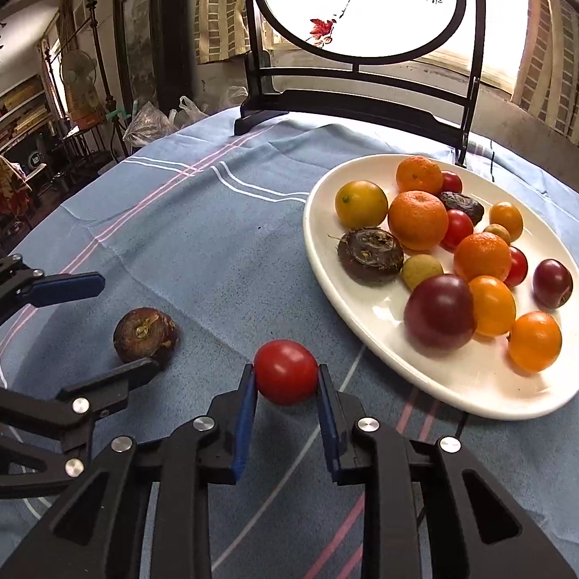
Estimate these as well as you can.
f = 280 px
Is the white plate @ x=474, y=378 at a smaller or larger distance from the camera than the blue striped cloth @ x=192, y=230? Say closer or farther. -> closer
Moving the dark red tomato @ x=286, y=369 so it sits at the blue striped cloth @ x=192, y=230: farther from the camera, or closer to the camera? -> farther
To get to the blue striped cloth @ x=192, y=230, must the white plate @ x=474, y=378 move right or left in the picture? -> left
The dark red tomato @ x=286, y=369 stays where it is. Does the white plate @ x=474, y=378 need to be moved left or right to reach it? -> left
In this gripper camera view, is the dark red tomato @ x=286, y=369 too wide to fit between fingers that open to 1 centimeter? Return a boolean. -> true
